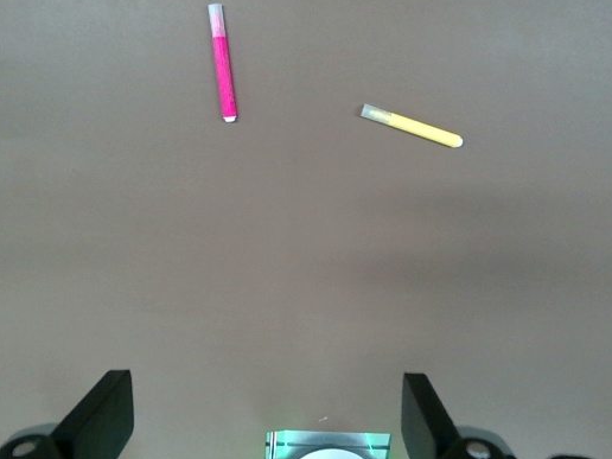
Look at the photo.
Point to a magenta pen, then give the depth in cm.

(223,62), 53.2 cm

How far away from the viewer does the point at (271,176) sit?

Depth: 58.6 cm.

depth of the point at (386,395)

Maybe 70.1 cm.

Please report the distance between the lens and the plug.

There isn't a plug in this view.

For the log: distance between the yellow pen at (412,127) and the point at (240,273)?

Roughly 29.6 cm in a straight line.

